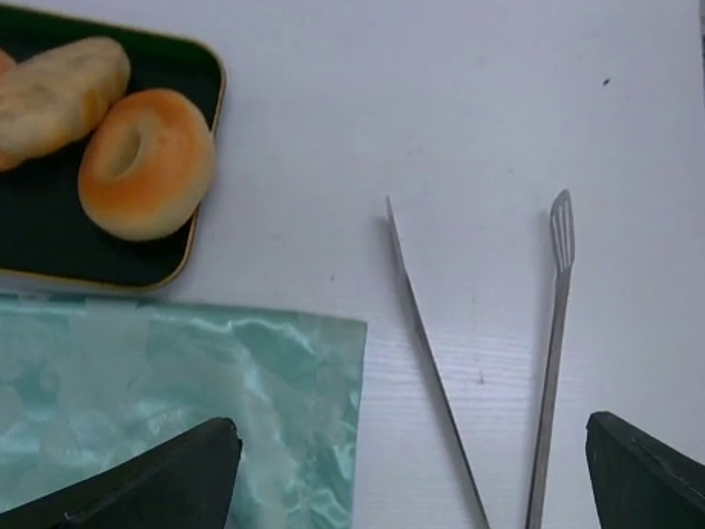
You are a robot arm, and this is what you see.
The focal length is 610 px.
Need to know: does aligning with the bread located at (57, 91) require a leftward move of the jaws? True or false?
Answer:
true
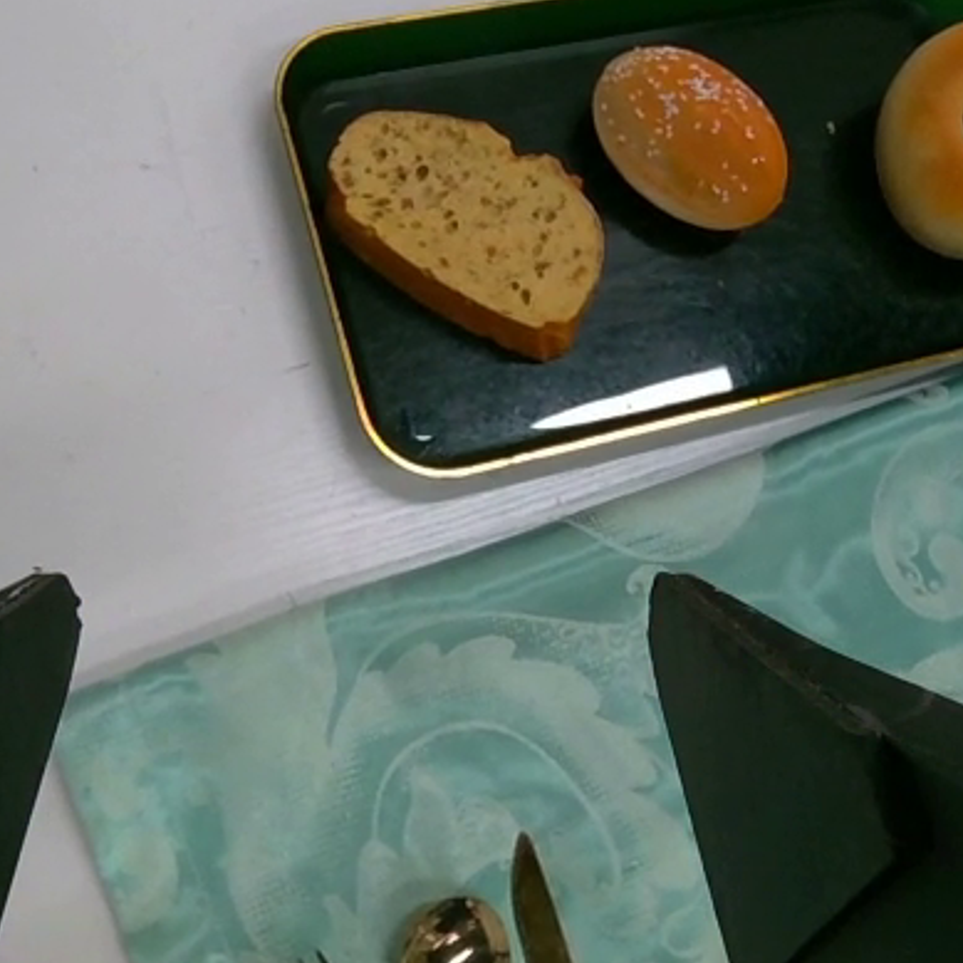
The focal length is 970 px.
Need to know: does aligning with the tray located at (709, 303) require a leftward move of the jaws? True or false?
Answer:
false
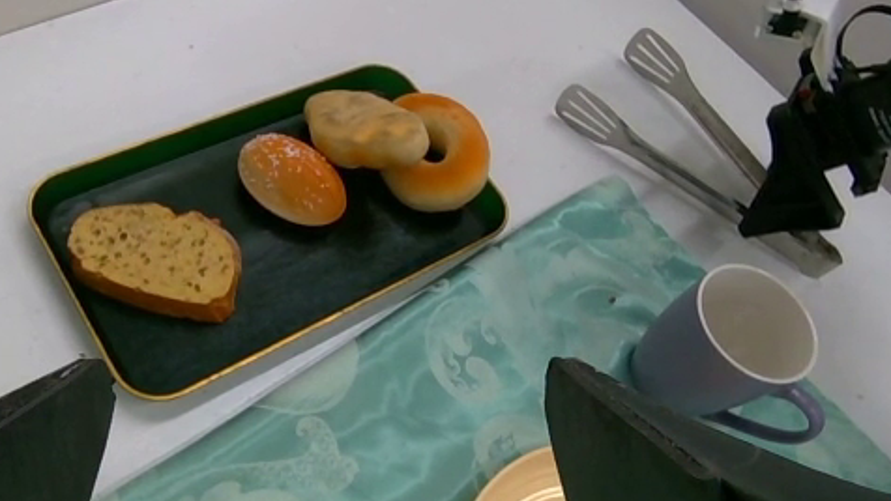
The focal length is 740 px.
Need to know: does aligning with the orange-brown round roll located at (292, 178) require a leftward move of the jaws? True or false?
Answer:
true
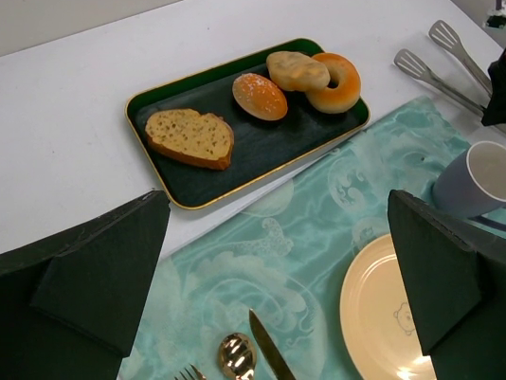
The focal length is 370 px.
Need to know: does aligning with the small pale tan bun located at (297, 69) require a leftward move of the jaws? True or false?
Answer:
false
